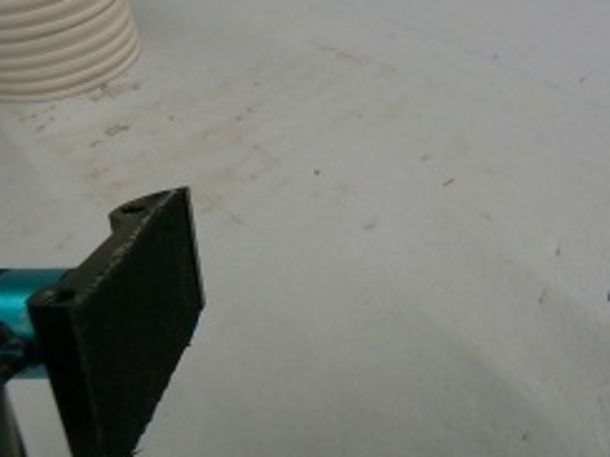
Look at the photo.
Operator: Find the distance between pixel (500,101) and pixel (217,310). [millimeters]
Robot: Approx. 136 mm
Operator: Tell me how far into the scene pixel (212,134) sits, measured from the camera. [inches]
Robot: Approx. 8.2 in
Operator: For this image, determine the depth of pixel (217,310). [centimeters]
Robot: Approx. 15.0 cm
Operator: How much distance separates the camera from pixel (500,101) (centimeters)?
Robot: Approx. 20.8 cm
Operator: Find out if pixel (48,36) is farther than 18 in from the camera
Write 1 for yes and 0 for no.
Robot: 0
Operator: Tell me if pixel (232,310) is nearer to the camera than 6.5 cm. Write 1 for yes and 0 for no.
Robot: 0
